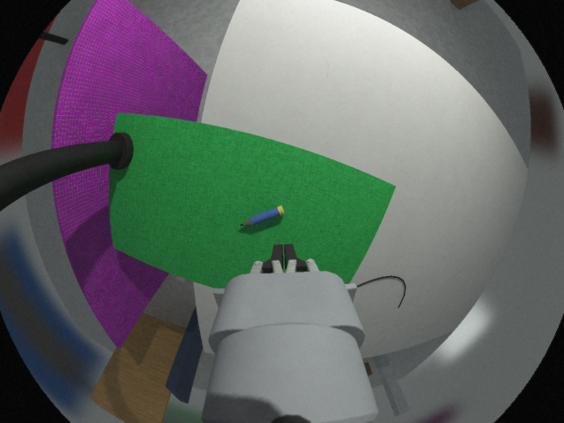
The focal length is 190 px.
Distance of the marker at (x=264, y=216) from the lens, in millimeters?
360 millimeters
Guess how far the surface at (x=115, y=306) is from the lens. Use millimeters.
437 millimeters
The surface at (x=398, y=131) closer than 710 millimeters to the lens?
yes
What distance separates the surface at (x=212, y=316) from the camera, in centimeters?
47.7 centimeters
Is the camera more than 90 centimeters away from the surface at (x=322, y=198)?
no
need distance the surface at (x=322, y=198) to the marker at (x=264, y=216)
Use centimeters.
12.3 centimeters
